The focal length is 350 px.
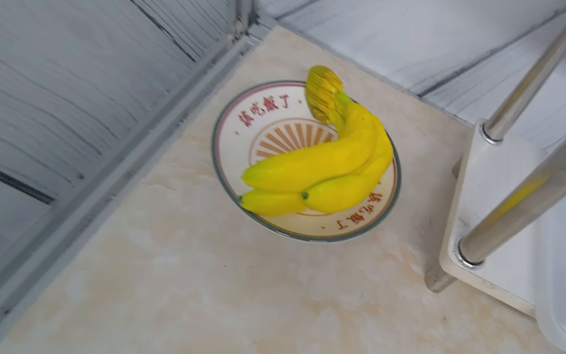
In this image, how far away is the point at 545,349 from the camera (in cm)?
29.3

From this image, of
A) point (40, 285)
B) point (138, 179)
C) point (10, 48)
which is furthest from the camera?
point (138, 179)

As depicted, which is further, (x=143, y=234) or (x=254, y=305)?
(x=143, y=234)

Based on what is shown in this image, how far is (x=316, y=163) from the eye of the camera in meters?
0.29

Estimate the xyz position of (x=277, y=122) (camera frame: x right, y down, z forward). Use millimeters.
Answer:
(-2, -53, 402)

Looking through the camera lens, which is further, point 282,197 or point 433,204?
point 433,204

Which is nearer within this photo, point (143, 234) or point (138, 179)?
point (143, 234)

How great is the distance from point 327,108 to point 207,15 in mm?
200

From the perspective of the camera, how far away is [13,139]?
0.33 m

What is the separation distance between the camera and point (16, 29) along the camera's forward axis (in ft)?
1.01

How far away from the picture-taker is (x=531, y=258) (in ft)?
0.92

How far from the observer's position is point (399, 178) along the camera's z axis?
1.184 feet

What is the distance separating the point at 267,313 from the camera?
11.27 inches

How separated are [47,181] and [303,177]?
24.0 cm

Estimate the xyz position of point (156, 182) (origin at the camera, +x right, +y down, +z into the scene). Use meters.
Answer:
(-0.113, 0.009, 0.348)

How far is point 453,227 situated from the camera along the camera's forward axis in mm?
284

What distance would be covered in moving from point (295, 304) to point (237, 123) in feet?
0.61

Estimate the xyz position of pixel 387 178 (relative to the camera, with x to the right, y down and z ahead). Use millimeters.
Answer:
(115, 3, 365)

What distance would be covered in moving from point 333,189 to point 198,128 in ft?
0.55

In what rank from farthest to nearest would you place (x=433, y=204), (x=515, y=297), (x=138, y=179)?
(x=433, y=204)
(x=138, y=179)
(x=515, y=297)

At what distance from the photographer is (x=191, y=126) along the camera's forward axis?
15.46 inches

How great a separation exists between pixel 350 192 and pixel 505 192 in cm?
16.2

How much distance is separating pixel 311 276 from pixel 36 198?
0.26 meters
